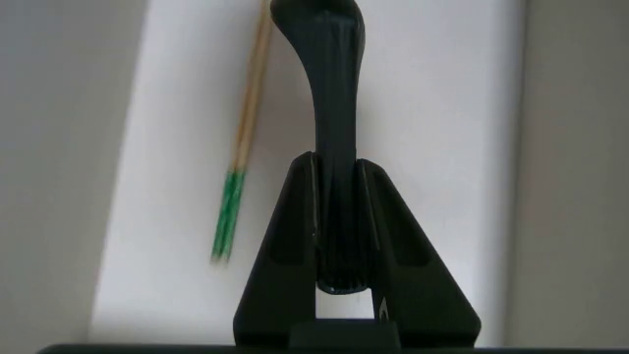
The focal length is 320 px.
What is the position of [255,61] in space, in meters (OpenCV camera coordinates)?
(-0.051, -0.101, 0.282)

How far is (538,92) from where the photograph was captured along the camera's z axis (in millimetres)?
229

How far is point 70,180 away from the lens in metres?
0.21

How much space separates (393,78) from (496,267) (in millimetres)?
176

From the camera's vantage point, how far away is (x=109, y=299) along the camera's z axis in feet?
0.82

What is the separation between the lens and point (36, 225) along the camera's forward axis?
0.19m

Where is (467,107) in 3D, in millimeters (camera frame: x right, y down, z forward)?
(131, -58, 273)

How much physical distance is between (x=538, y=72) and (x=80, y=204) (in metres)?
0.34

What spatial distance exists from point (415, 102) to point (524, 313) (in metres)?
0.18

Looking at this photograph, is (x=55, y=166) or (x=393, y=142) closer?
(x=55, y=166)

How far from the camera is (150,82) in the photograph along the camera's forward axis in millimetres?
270

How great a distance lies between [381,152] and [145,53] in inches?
8.51

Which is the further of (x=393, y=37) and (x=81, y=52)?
(x=393, y=37)

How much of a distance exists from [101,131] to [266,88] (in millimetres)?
131

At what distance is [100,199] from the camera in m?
0.24

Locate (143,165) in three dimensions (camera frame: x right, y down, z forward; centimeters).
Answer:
(-13.9, -0.8, 26.4)

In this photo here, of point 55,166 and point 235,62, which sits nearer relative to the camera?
point 55,166

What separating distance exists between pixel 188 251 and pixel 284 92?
6.11 inches

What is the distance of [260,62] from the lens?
0.28 m

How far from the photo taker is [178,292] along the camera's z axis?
258mm

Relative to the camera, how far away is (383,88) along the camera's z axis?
0.28m
